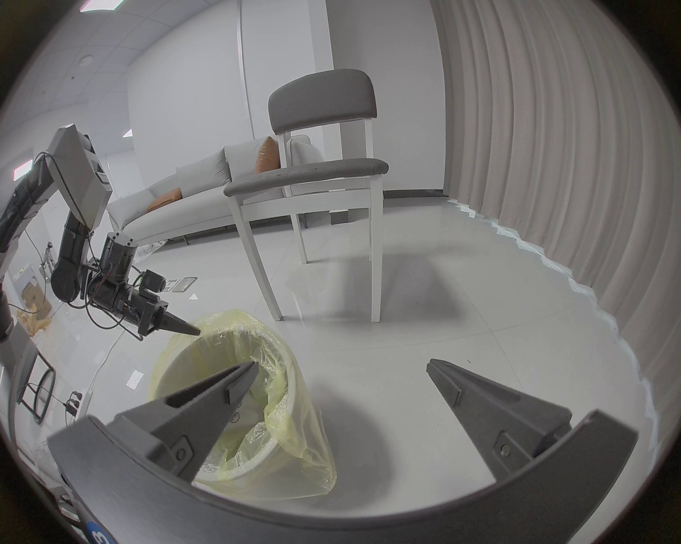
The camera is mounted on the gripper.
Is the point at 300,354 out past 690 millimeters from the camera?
nope
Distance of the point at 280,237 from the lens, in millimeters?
roughly 1275 millimeters
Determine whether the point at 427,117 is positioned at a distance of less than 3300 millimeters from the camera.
yep
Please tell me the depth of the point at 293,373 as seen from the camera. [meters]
roughly 0.206 meters
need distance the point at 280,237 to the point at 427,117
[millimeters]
roughly 1908 millimeters
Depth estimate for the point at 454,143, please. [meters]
roughly 1.429 meters
